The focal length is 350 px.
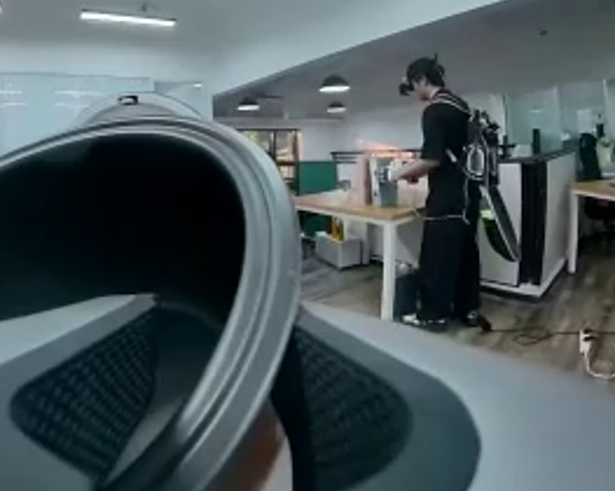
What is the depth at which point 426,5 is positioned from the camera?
2476 millimetres

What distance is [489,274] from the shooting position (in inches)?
106.31

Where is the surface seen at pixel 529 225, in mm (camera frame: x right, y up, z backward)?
(1548, 60, -2433)

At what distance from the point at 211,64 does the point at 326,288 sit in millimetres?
4250

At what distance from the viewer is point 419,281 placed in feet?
7.678

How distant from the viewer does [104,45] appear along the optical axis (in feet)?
13.256

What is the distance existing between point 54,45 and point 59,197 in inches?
218.69

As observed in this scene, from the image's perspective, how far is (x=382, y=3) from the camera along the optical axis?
9.001 feet

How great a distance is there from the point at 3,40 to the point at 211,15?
10.959 feet

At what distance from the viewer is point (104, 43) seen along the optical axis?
4.026 meters

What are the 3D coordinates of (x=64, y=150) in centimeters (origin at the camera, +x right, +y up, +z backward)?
(-11.7, 4.0, -14.0)

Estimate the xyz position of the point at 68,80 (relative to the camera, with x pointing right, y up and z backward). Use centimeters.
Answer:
(-339.3, 221.7, -389.5)

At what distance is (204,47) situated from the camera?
502.6 centimetres

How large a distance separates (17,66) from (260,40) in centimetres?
355.8

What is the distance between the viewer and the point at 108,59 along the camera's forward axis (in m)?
4.166

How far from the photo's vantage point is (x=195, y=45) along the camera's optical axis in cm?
491.9

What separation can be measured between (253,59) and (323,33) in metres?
1.385
